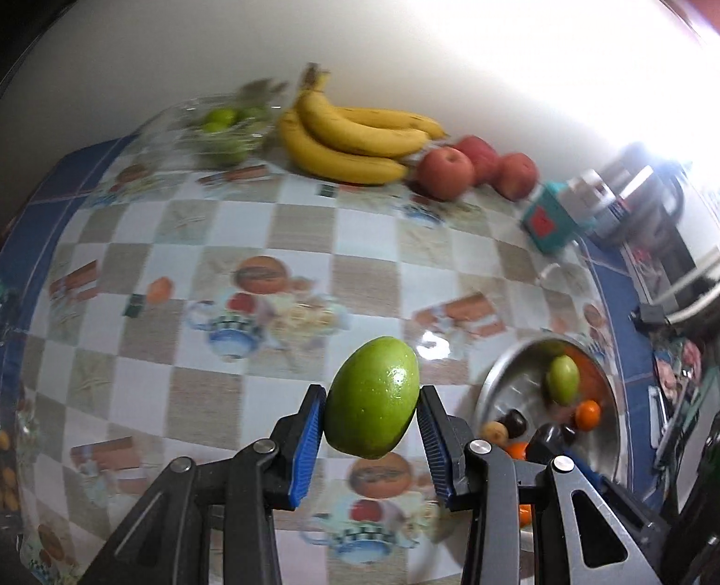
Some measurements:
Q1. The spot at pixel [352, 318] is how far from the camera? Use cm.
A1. 25.4 cm.

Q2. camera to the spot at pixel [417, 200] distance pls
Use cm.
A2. 34.5 cm.

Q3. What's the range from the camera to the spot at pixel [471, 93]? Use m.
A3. 0.341 m.

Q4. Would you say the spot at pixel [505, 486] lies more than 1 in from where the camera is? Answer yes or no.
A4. Yes.

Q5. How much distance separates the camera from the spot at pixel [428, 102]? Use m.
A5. 0.362 m.

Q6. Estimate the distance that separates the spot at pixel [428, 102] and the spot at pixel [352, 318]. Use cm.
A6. 35.1 cm.

